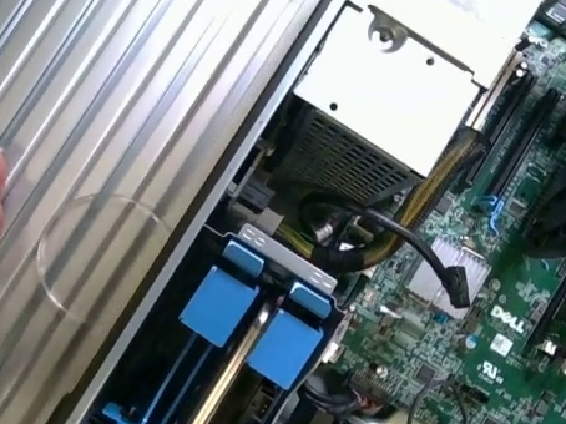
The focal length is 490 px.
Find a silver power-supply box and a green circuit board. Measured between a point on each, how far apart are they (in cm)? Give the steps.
Silver power-supply box: at (425, 36), depth ≈ 19.3 cm
Green circuit board: at (542, 423), depth ≈ 34.4 cm
Offset across the image ≈ 25.1 cm
Depth offset = 34.4 − 19.3 = 15.1 cm
Straight-line distance = √(offset across the image² + depth offset²) = √(25.1² + 15.1²) = 29.3 cm
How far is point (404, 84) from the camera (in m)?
0.194
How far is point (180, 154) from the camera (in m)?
0.365
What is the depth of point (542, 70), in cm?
35.0
